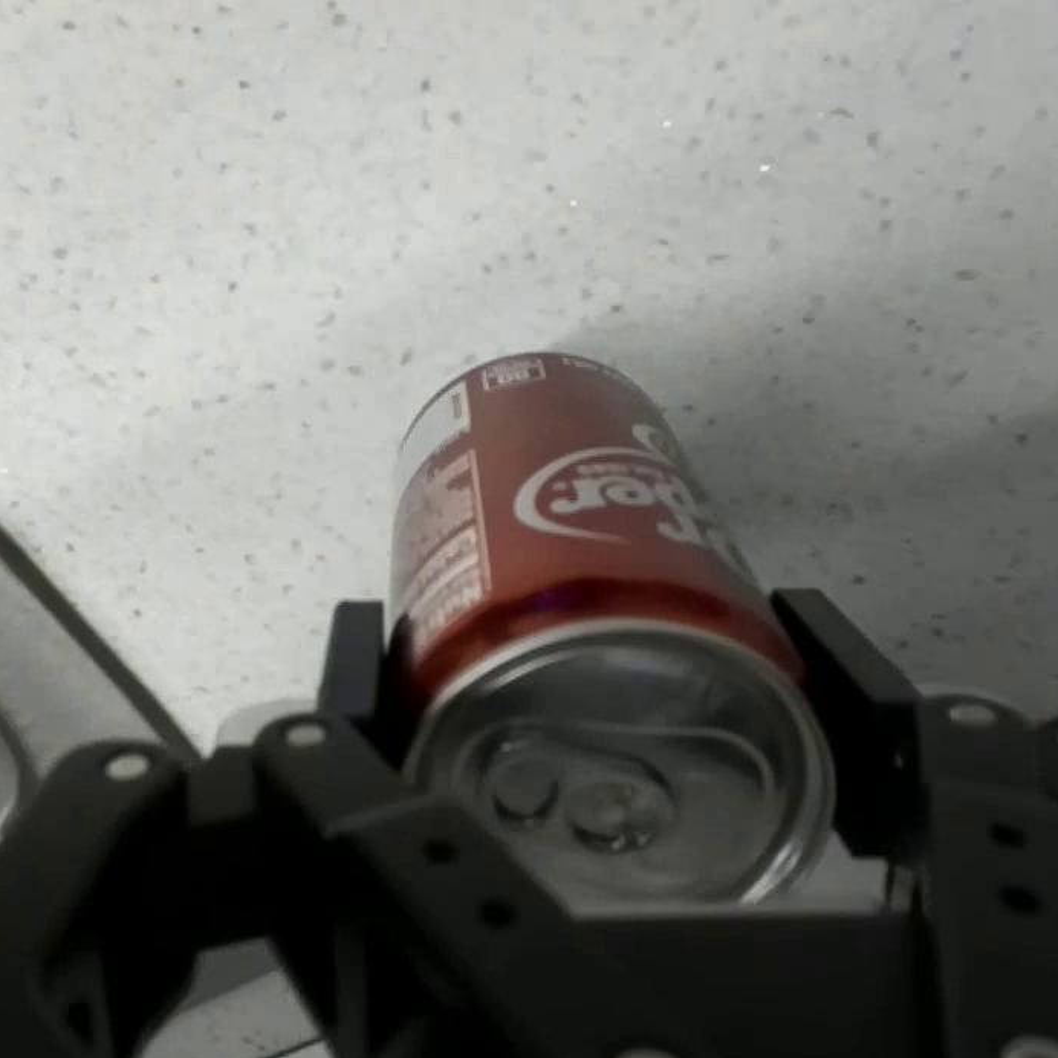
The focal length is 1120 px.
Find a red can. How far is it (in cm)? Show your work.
Pixel: (597, 659)
Endpoints: (395, 656), (772, 611)
Size in the image = sqrt((772 - 395)^2 + (656 - 611)^2) = 380 px
Physical size: about 4.8 cm
Depth = focal length * physical size / size in the image = 1120 * 4.8 / 380 = 14.1 cm
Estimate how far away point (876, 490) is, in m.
0.26
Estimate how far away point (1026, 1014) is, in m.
0.07
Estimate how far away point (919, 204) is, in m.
0.23
